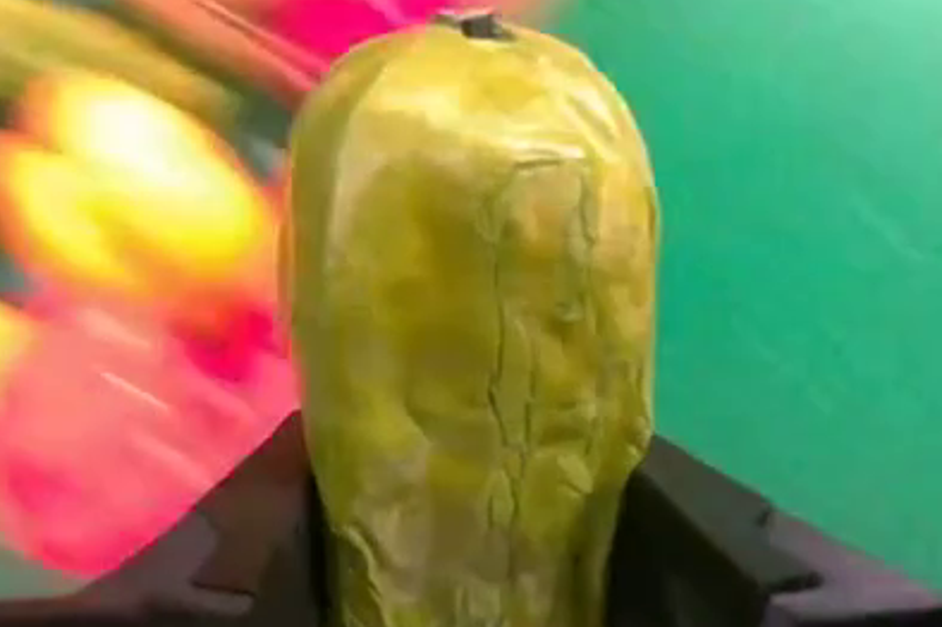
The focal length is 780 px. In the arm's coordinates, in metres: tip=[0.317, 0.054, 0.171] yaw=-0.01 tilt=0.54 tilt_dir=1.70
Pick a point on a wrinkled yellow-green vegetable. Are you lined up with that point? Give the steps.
Wrinkled yellow-green vegetable: pixel (472, 312)
Spot straight below the gripper: (476, 443)
Error right in the image ~ -0.001 m
Error up in the image ~ 0.012 m
Image right, in the arm's axes = (cos(yaw), sin(yaw)) = (cos(-0.01), sin(-0.01)) = (1.000, -0.010)
Image up, in the arm's axes = (-sin(yaw), cos(yaw)) = (0.010, 1.000)
Move = error right * image right + error up * image up = -0.001 * (1.000, -0.010) + 0.012 * (0.010, 1.000) = (-0.001, 0.012) m
Target = tip + move = (0.317, 0.054) + (-0.001, 0.012) = (0.316, 0.066) m
Distance to move = sqrt((-0.001)**2 + 0.012**2) = 0.012 m
Lined up (within 0.02 m)? 0.012 < 0.02, so yes
